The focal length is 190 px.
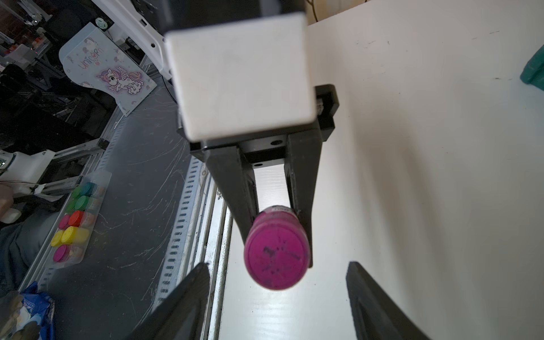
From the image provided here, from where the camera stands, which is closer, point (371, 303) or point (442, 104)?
point (371, 303)

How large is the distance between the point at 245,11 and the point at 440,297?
0.943ft

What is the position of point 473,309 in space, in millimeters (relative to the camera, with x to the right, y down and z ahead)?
(196, 131, 187)

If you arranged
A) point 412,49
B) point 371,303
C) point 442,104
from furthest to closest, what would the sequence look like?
point 412,49, point 442,104, point 371,303

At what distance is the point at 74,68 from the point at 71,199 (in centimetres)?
33.2

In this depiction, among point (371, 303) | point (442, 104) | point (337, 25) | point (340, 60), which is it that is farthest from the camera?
point (337, 25)

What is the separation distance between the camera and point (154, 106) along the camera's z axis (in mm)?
601

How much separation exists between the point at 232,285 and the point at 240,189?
231 mm

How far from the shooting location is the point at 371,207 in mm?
259

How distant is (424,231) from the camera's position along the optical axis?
22.6 centimetres

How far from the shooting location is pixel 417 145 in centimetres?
26.9

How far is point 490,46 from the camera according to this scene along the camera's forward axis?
0.292m

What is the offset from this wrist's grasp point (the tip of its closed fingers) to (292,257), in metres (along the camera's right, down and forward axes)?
(0.008, -0.008, 0.001)

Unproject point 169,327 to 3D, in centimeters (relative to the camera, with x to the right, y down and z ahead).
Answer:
(-3.6, 5.1, 6.5)

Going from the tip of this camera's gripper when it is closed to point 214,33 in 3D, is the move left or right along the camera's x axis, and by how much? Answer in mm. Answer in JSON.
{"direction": "left", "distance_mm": 16}

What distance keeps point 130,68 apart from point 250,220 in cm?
72.4

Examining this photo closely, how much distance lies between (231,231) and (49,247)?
0.523 m

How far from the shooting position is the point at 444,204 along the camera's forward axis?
0.756 feet

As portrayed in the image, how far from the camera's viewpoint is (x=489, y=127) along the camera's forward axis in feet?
0.810

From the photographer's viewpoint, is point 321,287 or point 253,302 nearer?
point 321,287

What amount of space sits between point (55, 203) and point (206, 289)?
2.527 feet

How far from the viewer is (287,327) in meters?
0.237

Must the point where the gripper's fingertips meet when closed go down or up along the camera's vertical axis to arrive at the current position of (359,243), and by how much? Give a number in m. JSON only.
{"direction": "down", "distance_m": 0.041}

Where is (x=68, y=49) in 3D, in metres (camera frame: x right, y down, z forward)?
(-0.556, -0.294, 0.511)

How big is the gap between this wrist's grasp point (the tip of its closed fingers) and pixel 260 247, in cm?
1.5

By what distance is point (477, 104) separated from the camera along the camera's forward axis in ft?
0.864

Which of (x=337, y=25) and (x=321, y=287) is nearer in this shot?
(x=321, y=287)
